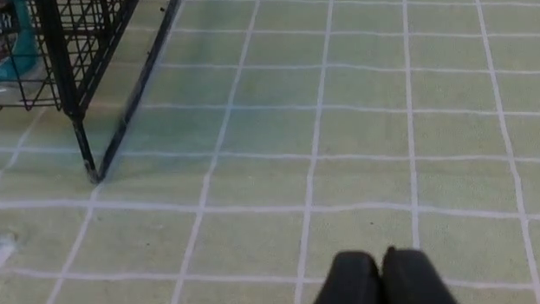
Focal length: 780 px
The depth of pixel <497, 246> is 32.8 cm.
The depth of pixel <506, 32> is 46.2 cm.
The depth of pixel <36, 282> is 33.2 cm.
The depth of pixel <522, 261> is 32.1 cm.
